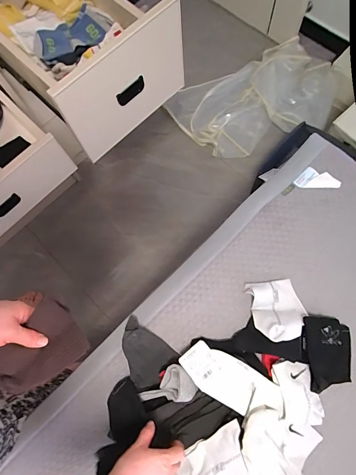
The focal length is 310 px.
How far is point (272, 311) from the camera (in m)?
0.617
